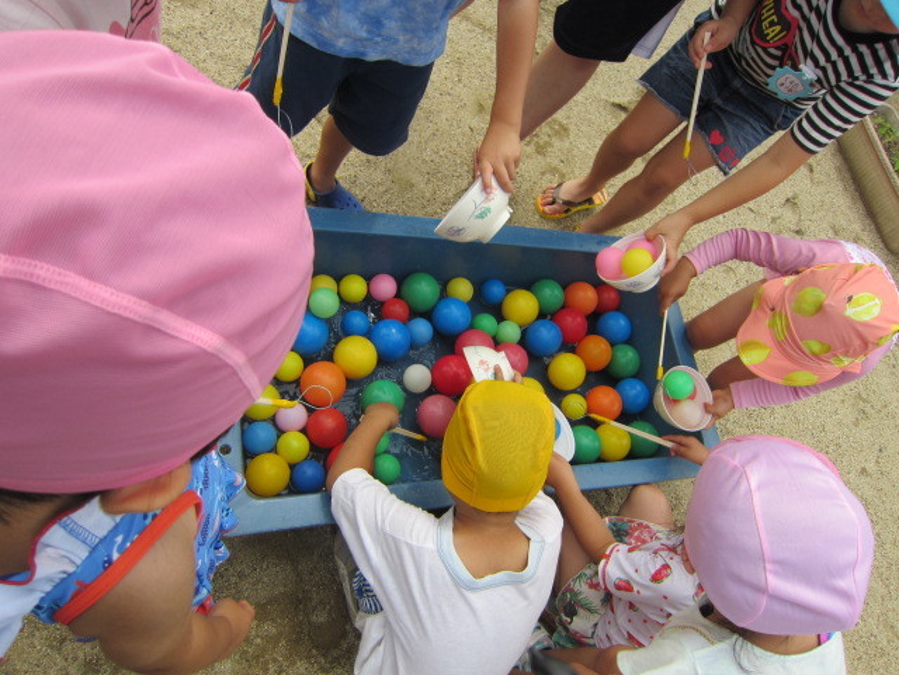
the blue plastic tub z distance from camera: 141.4 centimeters.
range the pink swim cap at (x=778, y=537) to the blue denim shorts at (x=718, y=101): 71.3 centimeters.
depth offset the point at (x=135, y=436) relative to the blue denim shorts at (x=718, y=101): -71.8 centimeters.
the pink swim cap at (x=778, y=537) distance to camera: 93.7 centimeters.
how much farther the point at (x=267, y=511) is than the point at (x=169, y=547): 32.2 centimeters.
